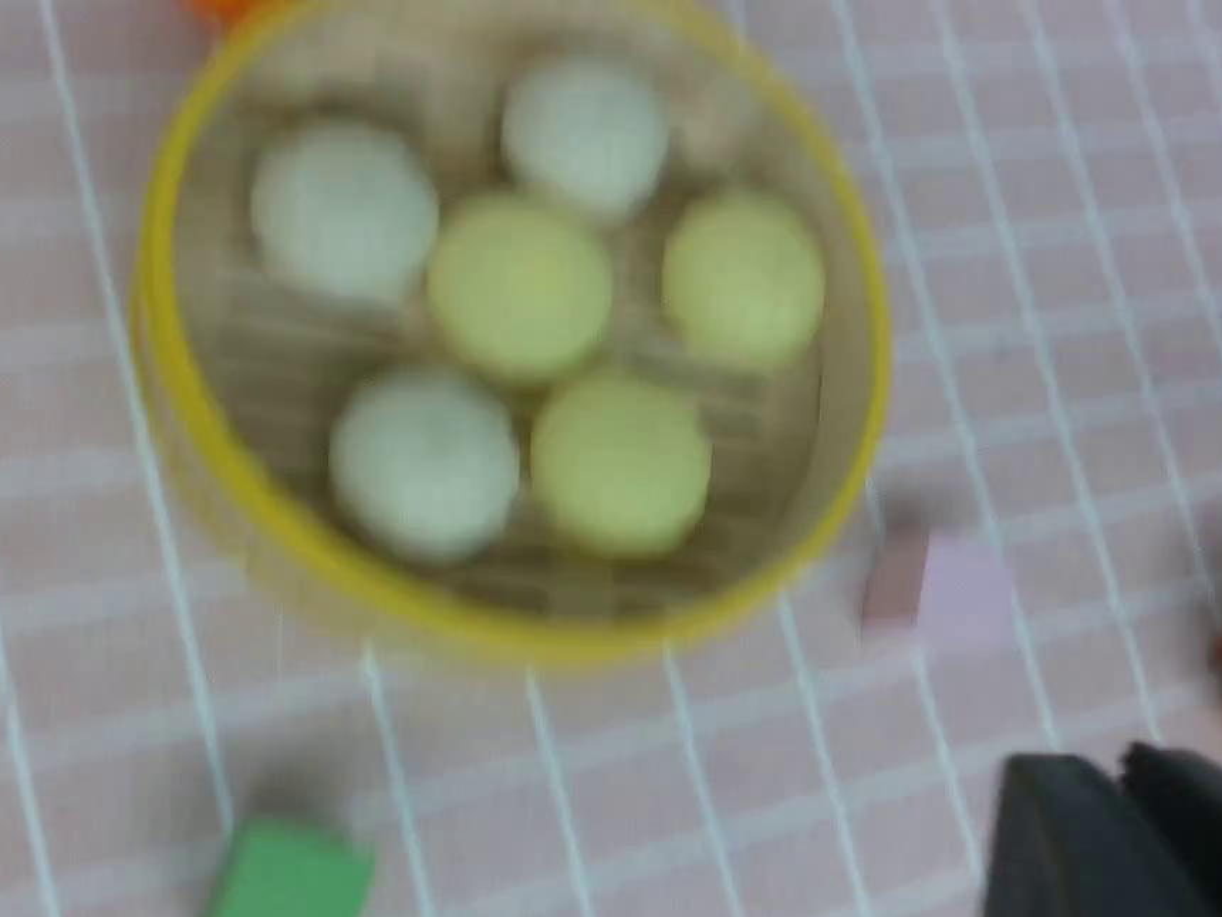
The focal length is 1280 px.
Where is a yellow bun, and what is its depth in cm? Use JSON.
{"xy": [618, 457], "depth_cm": 34.0}
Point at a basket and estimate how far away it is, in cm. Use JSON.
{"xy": [252, 357], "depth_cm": 34.2}
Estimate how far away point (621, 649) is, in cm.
32.0
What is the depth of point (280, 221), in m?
0.34
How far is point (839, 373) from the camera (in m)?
0.39
